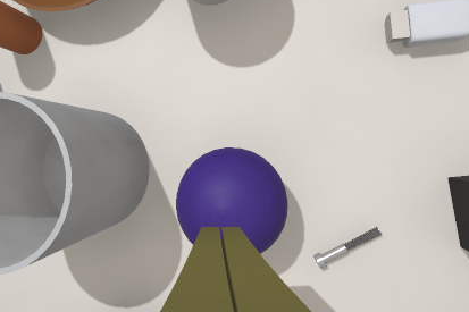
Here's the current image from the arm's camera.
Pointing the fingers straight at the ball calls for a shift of 1.0cm to the right and 0.0cm up.
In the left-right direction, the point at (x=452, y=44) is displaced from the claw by 15.3cm to the right.
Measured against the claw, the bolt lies right.
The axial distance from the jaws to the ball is 4.9cm.
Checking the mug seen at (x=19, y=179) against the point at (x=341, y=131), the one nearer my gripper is the point at (x=341, y=131).
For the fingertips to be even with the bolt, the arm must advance 8.5cm.
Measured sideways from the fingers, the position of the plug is 13.1cm to the right.
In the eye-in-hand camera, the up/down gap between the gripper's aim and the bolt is 4.4cm down.
